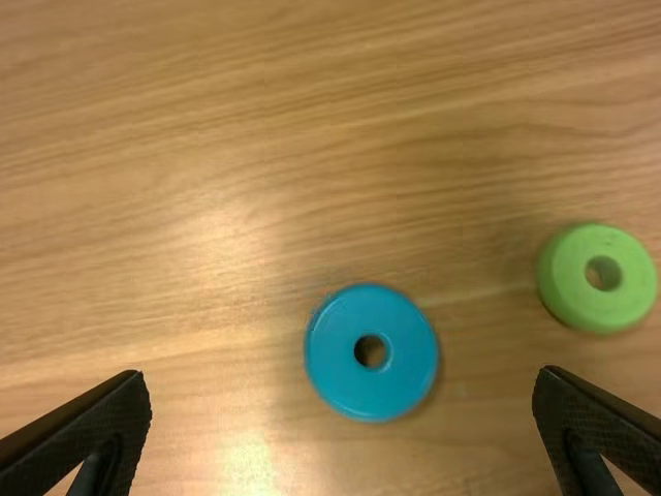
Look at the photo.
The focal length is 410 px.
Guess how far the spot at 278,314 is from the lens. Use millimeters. 207 mm.
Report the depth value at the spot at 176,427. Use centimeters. 19.6 cm.
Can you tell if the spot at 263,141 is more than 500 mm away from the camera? No.
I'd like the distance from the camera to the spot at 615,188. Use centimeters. 21.5 cm.
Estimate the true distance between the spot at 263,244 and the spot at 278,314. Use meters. 0.038 m.
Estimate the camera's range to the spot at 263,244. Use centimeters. 21.5 cm.
